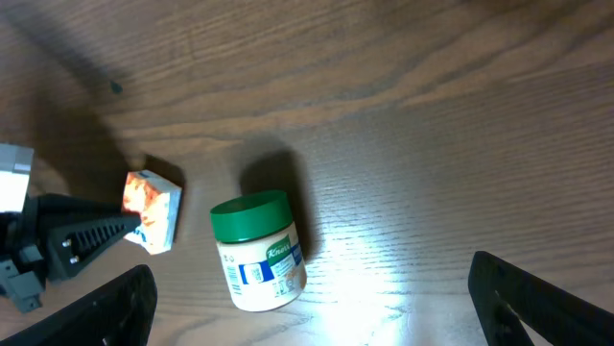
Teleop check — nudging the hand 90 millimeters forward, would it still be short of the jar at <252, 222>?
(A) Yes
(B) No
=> (A)
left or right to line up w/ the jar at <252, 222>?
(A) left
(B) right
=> (A)
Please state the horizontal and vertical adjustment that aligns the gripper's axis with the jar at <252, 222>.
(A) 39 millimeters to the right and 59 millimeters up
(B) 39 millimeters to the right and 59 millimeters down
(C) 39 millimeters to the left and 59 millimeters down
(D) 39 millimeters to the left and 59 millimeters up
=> (C)
